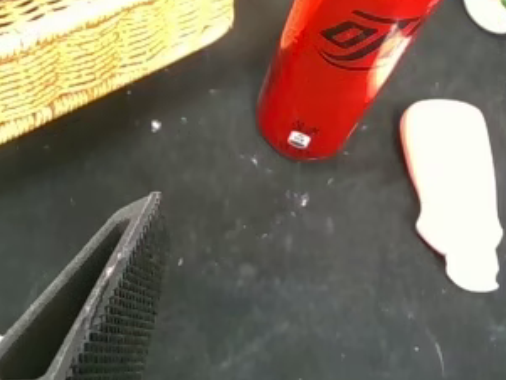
Prompt: Length of the white curvy bottle located at (442, 125)? Reply in plain English.
Response: The actual length of the white curvy bottle located at (442, 125) is close to 11.7 cm.

